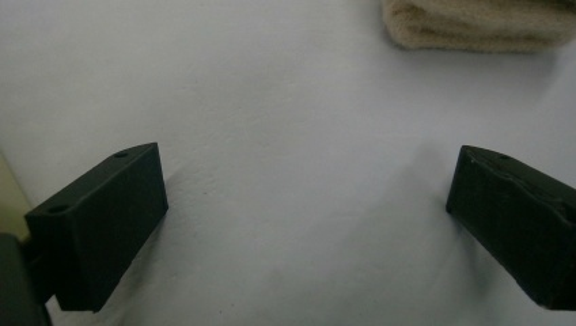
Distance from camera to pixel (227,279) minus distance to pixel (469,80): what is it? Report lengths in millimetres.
-33 millimetres.
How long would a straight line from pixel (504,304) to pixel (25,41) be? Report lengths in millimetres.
200 millimetres.
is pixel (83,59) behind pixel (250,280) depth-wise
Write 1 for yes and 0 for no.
1
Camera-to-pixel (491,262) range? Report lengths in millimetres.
90 millimetres.
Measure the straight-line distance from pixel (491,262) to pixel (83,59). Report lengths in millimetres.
167 millimetres.
